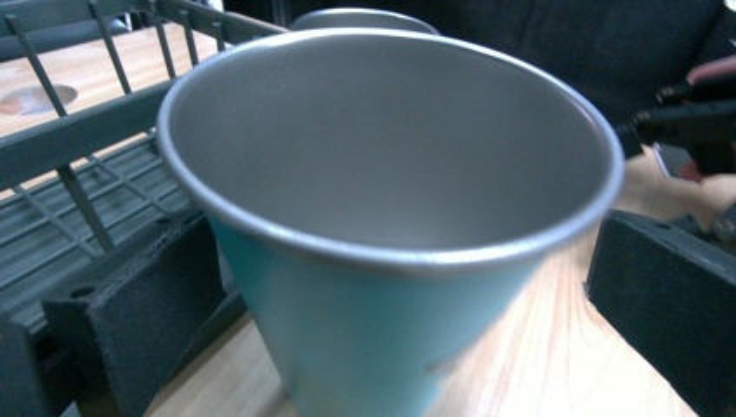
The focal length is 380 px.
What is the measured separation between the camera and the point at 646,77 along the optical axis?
2.931 feet

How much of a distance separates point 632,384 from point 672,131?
0.472 ft

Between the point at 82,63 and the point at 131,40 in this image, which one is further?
the point at 131,40

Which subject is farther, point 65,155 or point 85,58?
point 85,58

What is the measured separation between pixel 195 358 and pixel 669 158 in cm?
32.7

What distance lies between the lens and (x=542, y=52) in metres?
1.006

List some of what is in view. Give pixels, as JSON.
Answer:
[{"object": "teal cup", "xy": [382, 261]}]

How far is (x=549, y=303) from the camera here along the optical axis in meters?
0.179

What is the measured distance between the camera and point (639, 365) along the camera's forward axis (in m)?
0.159

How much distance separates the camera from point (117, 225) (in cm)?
14.3

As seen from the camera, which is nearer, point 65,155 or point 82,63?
point 65,155

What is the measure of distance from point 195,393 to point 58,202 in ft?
0.321

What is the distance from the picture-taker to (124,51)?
358 millimetres

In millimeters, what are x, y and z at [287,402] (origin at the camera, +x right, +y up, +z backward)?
(-30, -71, -138)

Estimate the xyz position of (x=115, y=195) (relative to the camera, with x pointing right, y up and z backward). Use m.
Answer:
(-0.106, 0.006, -0.158)

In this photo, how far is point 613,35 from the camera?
2.930 ft

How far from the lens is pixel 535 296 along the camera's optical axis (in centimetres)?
18.1

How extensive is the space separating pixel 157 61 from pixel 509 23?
95.8 cm
